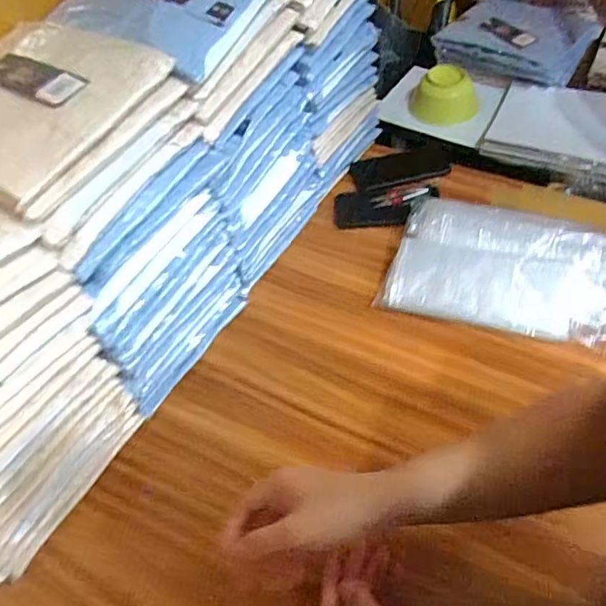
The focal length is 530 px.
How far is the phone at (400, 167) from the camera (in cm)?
95.7
